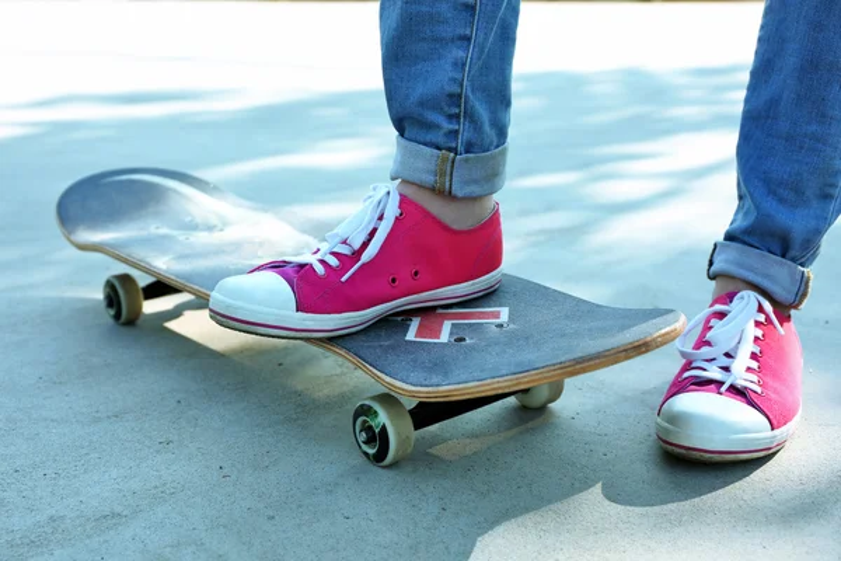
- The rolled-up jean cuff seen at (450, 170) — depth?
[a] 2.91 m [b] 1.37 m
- b
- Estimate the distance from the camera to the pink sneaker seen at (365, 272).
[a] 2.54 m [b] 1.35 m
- b
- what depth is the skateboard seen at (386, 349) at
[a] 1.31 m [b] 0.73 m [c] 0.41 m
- a
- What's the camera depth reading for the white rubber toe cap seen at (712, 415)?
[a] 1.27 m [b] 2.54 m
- a
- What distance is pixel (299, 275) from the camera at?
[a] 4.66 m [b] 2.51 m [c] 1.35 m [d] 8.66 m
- c
